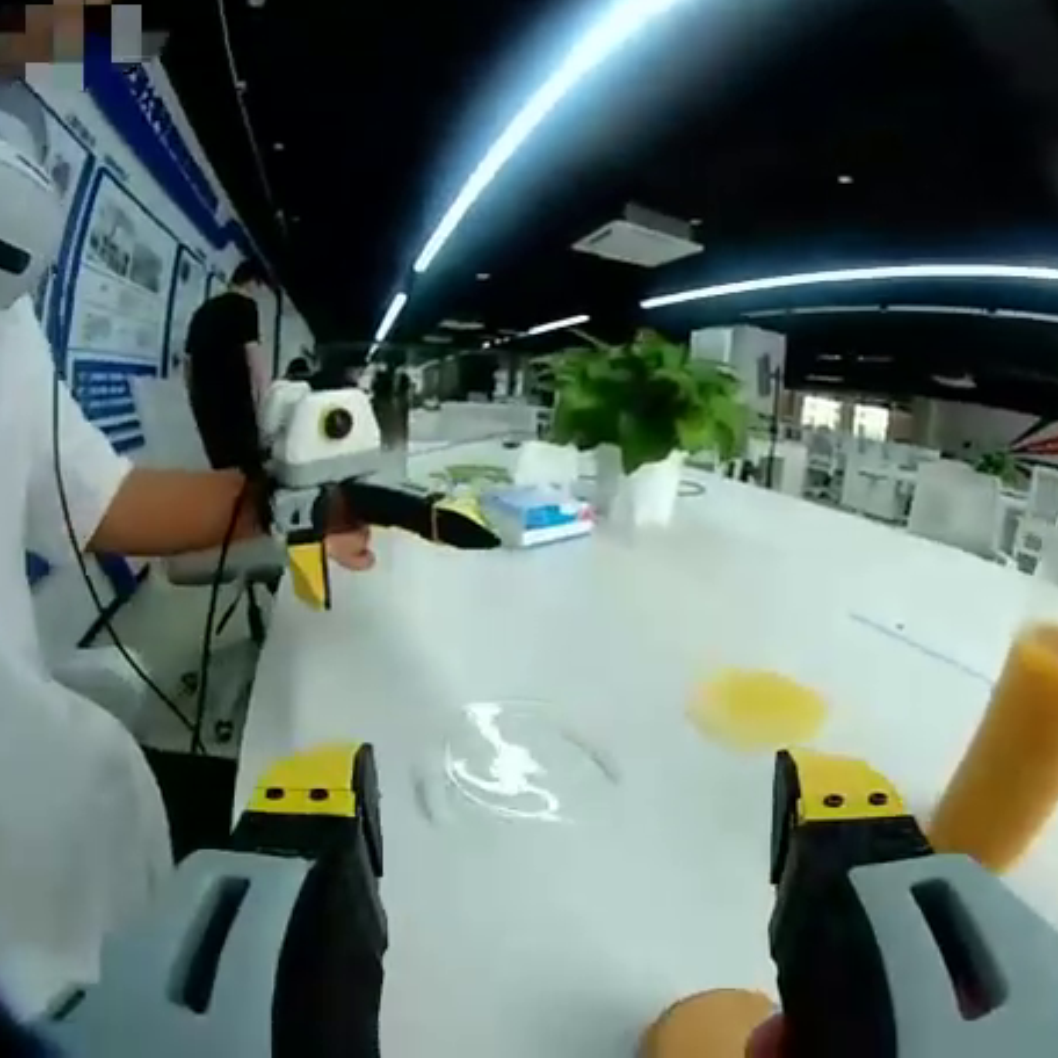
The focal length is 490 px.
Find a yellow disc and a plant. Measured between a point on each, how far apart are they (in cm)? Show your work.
Yellow disc: pixel (750, 711), depth ≈ 31.2 cm
Plant: pixel (643, 397), depth ≈ 69.9 cm
Offset across the image ≈ 31.0 cm
Depth offset = 69.9 − 31.2 = 38.7 cm
Distance = √(offset across the image² + depth offset²) = √(31.0² + 38.7²) = 49.6 cm
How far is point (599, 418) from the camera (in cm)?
72.9
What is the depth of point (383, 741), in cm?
24.3
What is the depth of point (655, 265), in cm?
463.4
